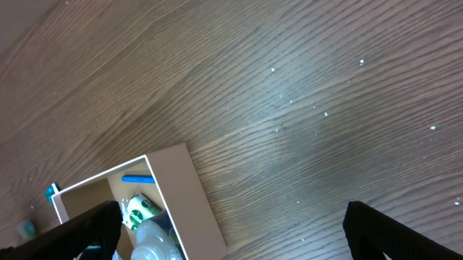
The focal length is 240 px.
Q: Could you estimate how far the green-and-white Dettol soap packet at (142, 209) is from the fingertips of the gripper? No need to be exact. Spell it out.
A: Three hundred forty-five millimetres
